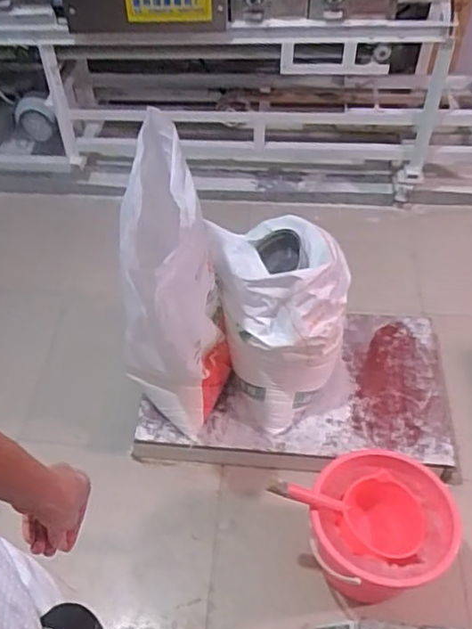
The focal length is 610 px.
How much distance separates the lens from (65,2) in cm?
202.2

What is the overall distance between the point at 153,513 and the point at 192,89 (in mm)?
1813

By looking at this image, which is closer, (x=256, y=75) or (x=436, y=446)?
(x=436, y=446)

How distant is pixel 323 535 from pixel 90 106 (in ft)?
6.84

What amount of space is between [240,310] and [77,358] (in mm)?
792

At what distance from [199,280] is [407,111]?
148.3 centimetres

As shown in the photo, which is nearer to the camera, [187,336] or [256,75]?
[187,336]

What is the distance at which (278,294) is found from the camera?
4.909 ft

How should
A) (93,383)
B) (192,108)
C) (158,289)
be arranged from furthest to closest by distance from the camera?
(192,108)
(93,383)
(158,289)

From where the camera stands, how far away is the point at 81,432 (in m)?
1.88

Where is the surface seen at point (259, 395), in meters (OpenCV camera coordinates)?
(0.063, 0.223, 1.687)

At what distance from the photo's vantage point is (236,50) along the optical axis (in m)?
2.15

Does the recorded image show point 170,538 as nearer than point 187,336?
No

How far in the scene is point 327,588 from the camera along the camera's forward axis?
1498mm

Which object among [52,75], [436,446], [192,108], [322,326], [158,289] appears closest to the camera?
[158,289]

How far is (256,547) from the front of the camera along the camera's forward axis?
5.168 feet

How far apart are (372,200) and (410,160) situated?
9.05 inches

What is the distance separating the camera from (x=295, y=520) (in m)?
1.61

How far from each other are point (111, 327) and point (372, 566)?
1.23m

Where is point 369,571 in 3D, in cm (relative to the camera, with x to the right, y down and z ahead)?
(28.2, 54.8, 130.2)

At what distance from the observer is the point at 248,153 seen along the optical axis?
2.64 meters

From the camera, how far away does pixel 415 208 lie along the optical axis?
2.60m

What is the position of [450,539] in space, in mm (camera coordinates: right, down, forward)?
(469, 496, 1366)
